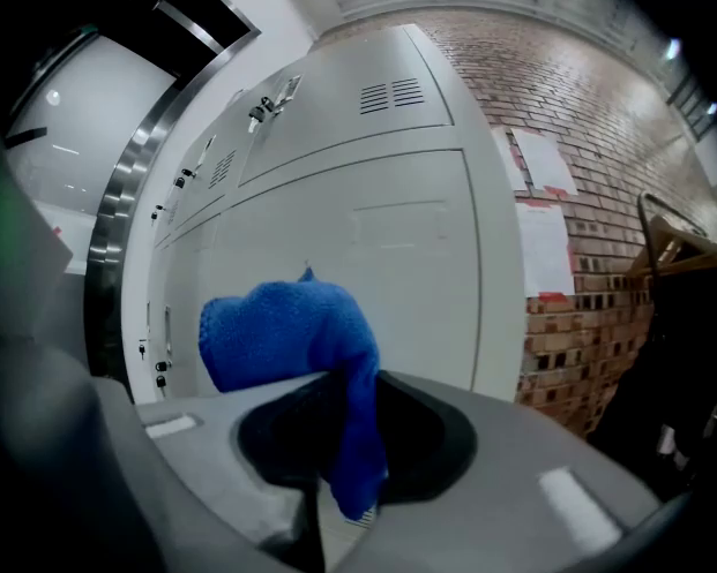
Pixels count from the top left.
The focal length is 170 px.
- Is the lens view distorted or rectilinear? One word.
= Distorted
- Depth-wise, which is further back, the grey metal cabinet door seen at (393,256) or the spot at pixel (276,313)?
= grey metal cabinet door seen at (393,256)
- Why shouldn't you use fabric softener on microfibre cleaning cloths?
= It makes them less absorbent
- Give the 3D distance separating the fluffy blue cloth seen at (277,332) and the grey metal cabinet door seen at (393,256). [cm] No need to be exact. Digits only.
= 9
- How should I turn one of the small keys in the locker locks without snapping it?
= Grip its head, twist gently
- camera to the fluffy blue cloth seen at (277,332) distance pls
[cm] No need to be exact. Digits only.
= 9
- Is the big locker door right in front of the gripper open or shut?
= The big locker door is shut.
